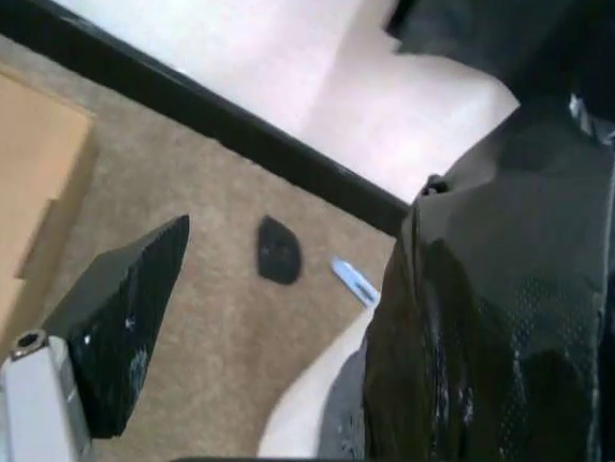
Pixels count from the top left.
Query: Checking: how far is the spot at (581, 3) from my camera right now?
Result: 287 mm
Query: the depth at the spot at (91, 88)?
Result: 351 mm
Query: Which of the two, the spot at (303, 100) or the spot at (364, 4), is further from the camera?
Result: The spot at (303, 100)
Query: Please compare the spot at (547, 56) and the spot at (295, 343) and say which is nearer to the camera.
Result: The spot at (547, 56)
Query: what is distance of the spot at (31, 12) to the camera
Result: 312 mm
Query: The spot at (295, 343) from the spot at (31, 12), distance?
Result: 354 mm
